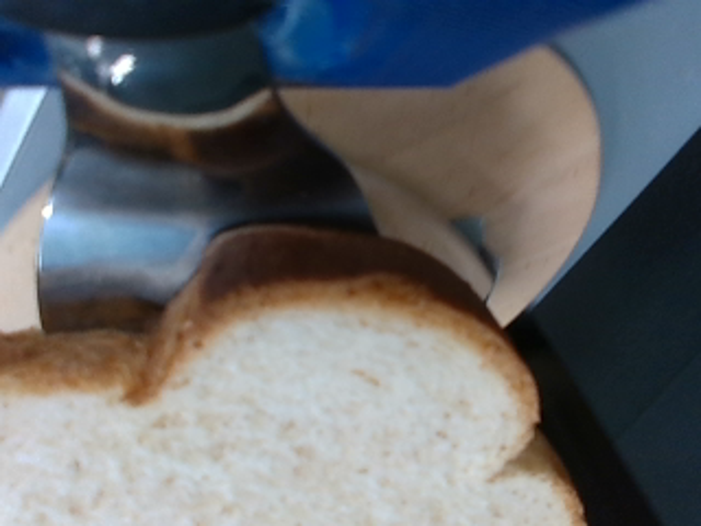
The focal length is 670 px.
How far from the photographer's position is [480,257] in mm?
200

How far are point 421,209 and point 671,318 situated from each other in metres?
0.246

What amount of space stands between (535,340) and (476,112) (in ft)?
0.286

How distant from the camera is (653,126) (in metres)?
0.217

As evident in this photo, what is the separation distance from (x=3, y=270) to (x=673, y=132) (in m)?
0.209

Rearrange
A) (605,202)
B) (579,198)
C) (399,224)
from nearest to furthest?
(399,224) → (579,198) → (605,202)

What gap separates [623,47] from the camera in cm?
20.1

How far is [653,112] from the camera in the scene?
21.4 cm

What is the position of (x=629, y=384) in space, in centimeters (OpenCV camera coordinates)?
(15.1, 7.0, 37.8)

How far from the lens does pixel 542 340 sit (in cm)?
23.2

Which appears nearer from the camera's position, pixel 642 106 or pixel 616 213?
pixel 642 106

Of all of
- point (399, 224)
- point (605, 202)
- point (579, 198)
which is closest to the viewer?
point (399, 224)

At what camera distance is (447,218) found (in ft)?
0.669

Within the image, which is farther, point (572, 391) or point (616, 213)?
point (616, 213)

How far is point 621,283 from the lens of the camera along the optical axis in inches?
15.06

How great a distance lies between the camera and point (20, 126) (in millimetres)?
188

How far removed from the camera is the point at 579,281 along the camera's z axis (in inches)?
15.38

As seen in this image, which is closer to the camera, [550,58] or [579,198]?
[550,58]

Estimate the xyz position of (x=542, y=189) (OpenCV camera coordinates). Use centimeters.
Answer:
(5.5, -2.1, 20.4)

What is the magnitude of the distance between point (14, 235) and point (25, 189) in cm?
1.7

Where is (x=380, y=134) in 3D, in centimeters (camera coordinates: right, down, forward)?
(0.5, -3.5, 18.7)

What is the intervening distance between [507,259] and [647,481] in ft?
0.740

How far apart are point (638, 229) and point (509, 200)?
0.667 feet
